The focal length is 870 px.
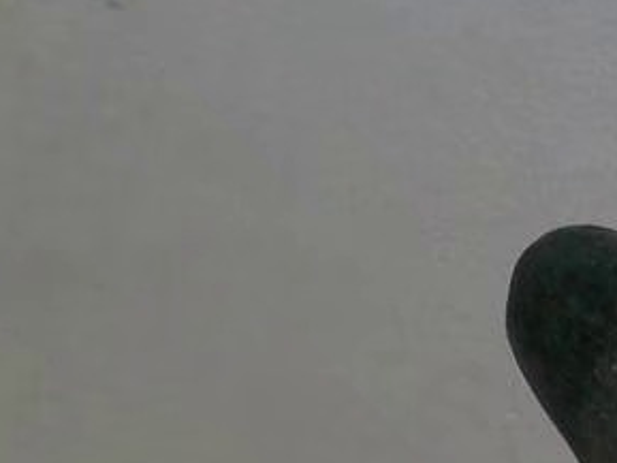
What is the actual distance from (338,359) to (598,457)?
469 mm

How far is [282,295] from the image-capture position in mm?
540

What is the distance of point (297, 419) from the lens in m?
0.585

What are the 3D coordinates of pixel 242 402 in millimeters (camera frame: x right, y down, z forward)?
(-45, 114, 584)

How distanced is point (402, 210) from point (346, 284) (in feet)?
0.198

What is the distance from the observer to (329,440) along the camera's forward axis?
589 mm

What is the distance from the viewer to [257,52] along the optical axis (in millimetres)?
468

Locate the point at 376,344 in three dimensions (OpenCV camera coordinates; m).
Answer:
(0.041, 0.069, 0.549)

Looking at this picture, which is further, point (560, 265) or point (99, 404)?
point (99, 404)

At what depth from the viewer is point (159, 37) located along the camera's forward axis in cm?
47.0

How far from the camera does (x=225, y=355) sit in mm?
566

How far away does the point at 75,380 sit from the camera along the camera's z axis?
0.593 meters

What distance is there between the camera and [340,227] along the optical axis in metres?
0.514

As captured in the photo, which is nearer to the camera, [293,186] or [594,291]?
[594,291]

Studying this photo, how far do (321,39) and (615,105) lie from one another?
0.154m

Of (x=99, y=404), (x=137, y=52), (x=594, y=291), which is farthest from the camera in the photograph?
(x=99, y=404)

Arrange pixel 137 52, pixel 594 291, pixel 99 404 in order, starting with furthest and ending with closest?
pixel 99 404, pixel 137 52, pixel 594 291

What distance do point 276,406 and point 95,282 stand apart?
0.145 meters

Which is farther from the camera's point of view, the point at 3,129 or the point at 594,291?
the point at 3,129

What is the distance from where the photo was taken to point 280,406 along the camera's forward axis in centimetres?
58.1

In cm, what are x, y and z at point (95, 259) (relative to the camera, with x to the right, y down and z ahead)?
(-13.6, 1.8, 54.3)

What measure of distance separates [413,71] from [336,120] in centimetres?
4.9

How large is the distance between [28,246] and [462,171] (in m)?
0.273
